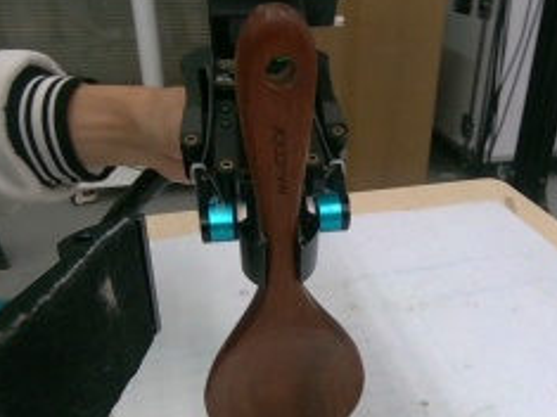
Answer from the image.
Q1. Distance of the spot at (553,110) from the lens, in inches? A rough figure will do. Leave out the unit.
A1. 52

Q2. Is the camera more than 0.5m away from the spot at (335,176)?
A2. No.

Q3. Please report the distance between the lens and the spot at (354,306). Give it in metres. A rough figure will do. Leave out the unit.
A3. 0.49

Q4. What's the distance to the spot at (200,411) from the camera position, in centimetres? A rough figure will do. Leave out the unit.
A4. 39

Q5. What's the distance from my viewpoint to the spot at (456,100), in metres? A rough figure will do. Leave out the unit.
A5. 2.20

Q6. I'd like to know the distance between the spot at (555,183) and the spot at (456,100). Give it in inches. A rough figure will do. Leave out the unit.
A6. 23

